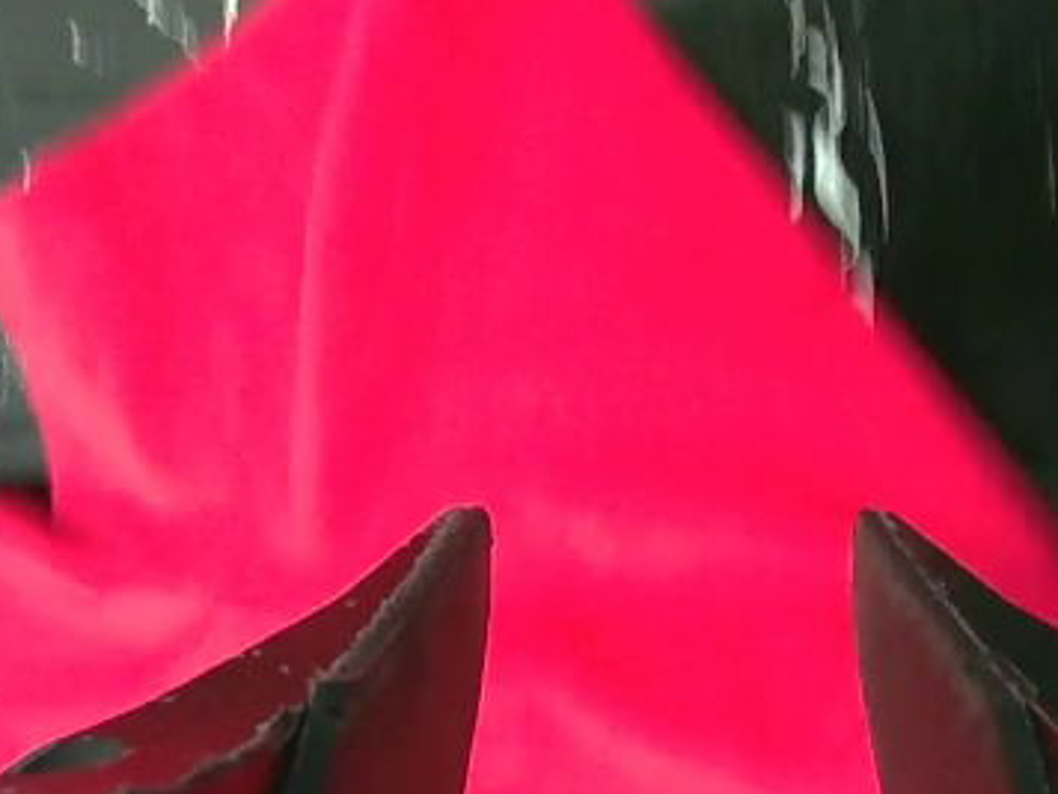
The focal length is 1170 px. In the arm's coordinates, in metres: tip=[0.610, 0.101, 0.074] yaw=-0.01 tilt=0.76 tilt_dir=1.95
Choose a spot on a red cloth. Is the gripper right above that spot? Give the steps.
Red cloth: pixel (435, 248)
Where the gripper would land: (780, 440)
Offset right in the image: about -0.063 m
Offset up in the image: about 0.032 m
Image right, in the arm's axes = (cos(yaw), sin(yaw)) = (cos(-0.01), sin(-0.01)) = (1.000, -0.010)
Image up, in the arm's axes = (-sin(yaw), cos(yaw)) = (0.010, 1.000)
Move = offset right * image right + offset up * image up = -0.063 * (1.000, -0.010) + 0.032 * (0.010, 1.000) = (-0.063, 0.033) m
Target = tip + move = (0.610, 0.101) + (-0.063, 0.033) = (0.547, 0.134) m
Length of the move = sqrt((-0.063)^2 + 0.033^2) = 0.071 m
Lined up (within 0.02 m)? 0.071 >= 0.02, so no
